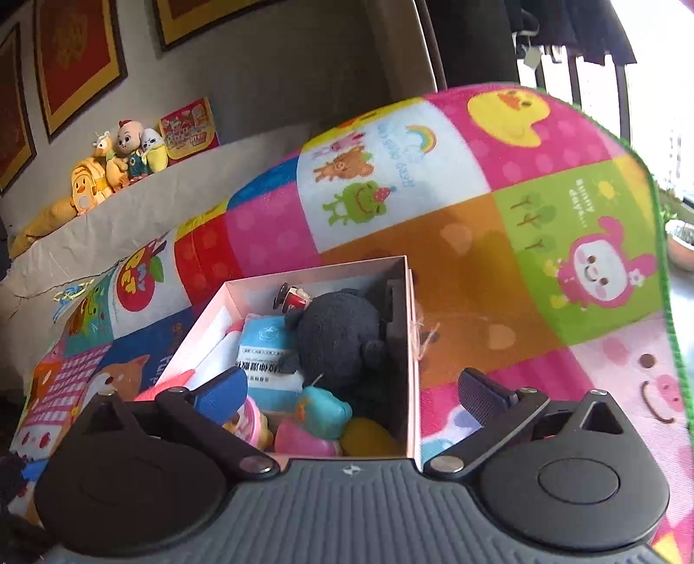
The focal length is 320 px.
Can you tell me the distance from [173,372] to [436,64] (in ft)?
2.207

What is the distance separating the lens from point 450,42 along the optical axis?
2.002ft

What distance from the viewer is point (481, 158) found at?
0.316 meters

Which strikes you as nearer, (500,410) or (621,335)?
(500,410)

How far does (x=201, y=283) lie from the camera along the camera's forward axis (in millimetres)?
393

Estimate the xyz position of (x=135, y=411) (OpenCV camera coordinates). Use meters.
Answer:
(-0.063, 0.034, 0.074)

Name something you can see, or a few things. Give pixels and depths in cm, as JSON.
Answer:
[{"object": "light blue packet", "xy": [265, 347], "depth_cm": 25.9}, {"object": "black plush toy", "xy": [343, 334], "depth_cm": 22.9}, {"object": "pink round toy", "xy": [304, 443], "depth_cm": 18.4}, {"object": "teal toy", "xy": [323, 412], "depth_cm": 18.9}]

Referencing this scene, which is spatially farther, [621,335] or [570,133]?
[570,133]

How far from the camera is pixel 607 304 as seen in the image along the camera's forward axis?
0.258 meters

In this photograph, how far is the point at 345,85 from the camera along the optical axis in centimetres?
93.9

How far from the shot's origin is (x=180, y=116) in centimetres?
100.3

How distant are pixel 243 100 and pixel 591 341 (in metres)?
1.216

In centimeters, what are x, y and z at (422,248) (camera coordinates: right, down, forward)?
(7.4, -4.6, 32.8)

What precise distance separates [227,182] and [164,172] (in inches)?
11.28

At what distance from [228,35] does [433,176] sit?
112.4 cm

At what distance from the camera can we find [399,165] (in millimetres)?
333

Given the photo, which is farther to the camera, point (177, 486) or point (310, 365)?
point (310, 365)

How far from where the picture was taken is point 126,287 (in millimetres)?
433
